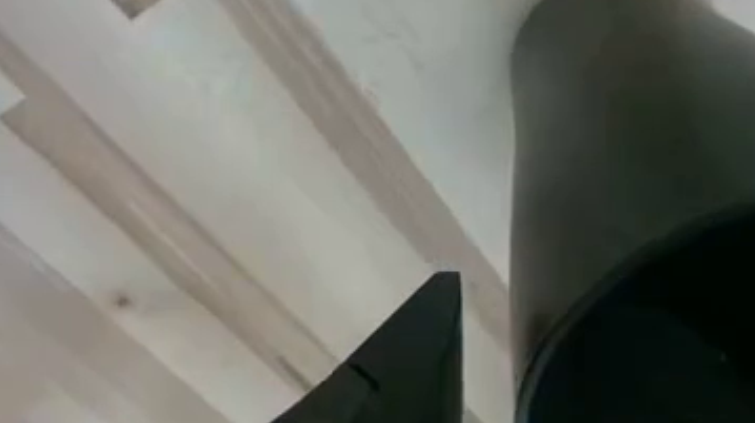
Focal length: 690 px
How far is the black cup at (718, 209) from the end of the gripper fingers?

The gap is 3.8 cm.

